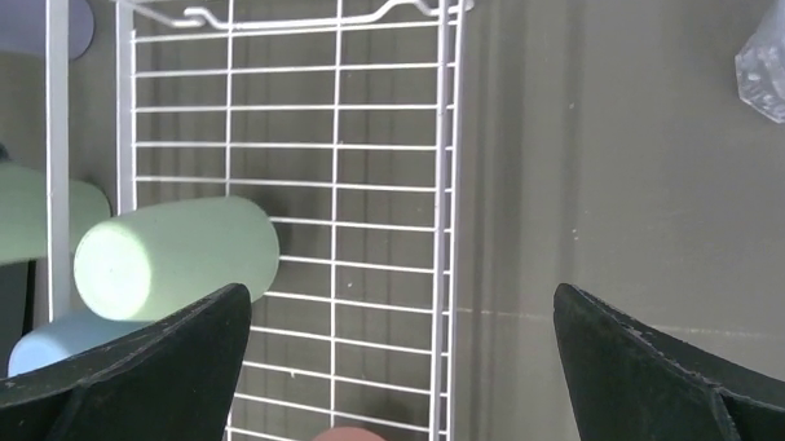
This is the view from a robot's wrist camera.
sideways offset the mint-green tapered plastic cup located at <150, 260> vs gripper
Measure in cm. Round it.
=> left: 13
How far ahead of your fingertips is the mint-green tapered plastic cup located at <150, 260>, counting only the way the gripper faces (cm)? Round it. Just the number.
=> 7
